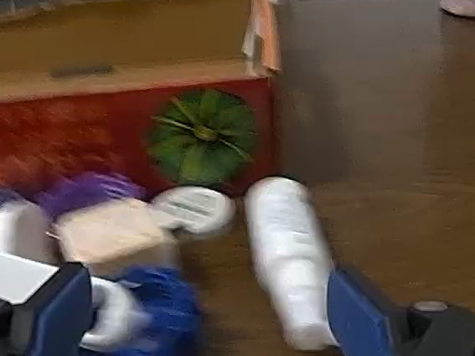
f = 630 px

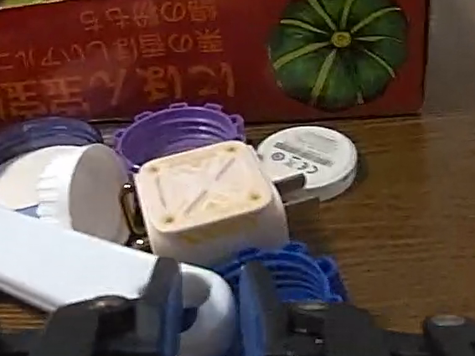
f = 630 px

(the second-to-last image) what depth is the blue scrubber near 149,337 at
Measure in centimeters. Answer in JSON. {"result_cm": 21.4}
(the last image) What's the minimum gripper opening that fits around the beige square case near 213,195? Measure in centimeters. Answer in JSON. {"result_cm": 4.2}
